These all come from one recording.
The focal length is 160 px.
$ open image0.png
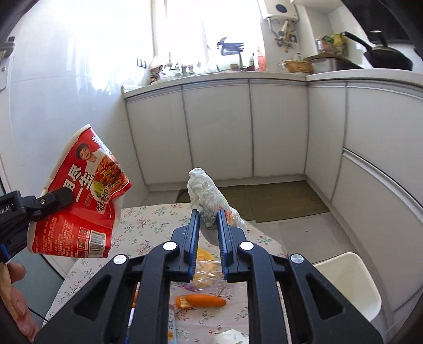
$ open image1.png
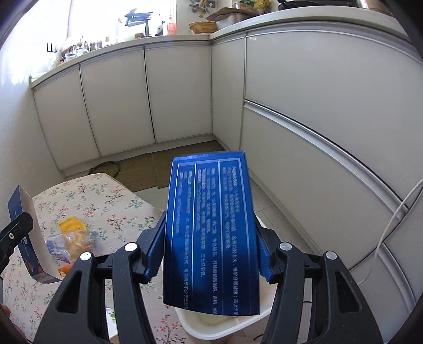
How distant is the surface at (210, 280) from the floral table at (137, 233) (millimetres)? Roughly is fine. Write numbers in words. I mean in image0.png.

Two hundred ninety millimetres.

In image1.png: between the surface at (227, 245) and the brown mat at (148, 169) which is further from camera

The brown mat at (148, 169).

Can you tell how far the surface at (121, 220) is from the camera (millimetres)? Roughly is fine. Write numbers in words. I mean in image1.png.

Three hundred forty-four millimetres.

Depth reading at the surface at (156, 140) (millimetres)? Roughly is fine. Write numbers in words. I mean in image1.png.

One thousand forty millimetres.

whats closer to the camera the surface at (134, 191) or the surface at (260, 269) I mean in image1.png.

The surface at (260, 269).

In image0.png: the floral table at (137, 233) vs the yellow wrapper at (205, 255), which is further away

The floral table.

